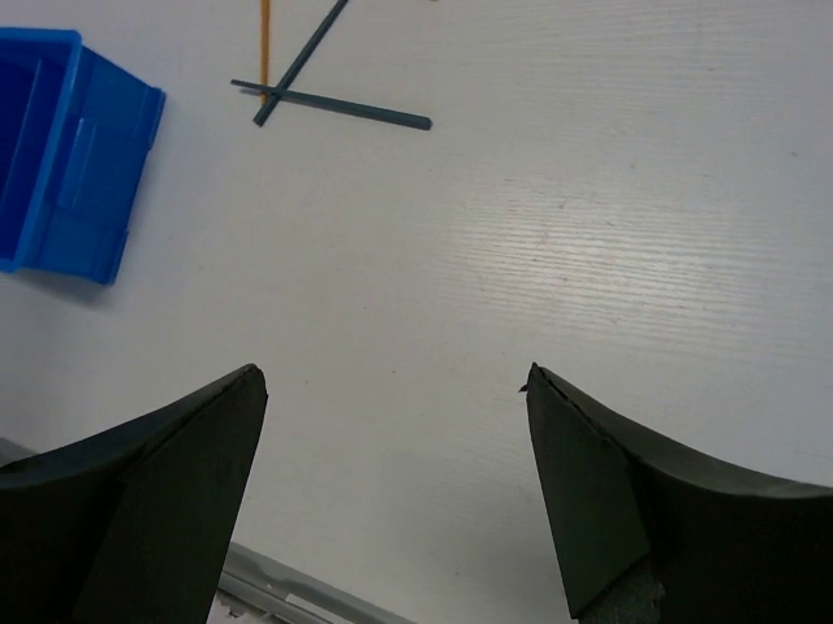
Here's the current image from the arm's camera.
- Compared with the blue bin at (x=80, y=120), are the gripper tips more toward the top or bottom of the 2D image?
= bottom
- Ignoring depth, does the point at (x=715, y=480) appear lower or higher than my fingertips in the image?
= lower
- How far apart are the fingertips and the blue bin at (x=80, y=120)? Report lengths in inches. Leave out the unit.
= 16.1
